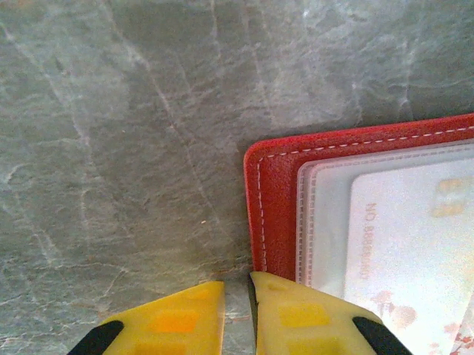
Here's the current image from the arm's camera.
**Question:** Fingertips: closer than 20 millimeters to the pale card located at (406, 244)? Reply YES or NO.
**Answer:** NO.

